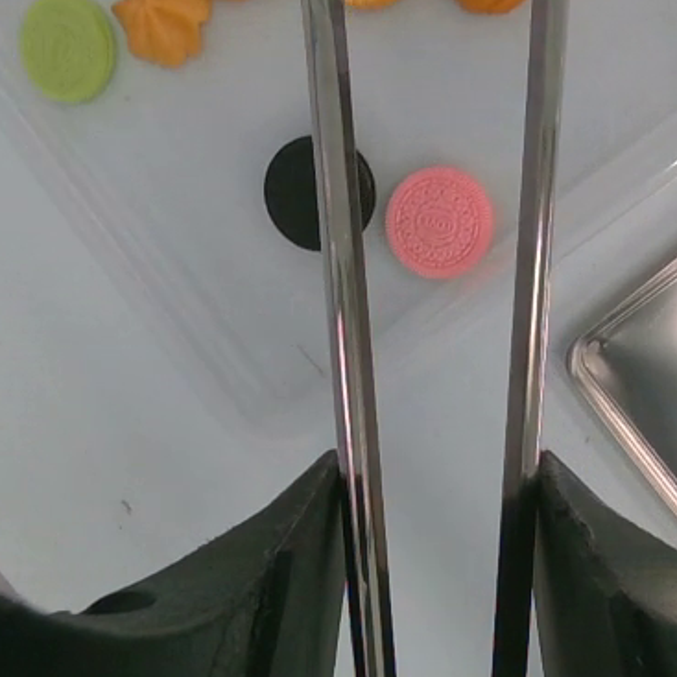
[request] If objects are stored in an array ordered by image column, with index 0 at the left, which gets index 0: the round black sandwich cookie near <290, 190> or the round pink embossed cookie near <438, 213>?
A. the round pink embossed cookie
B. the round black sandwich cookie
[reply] B.
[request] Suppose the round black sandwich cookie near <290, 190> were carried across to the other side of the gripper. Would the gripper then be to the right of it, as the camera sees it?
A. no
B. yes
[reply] A.
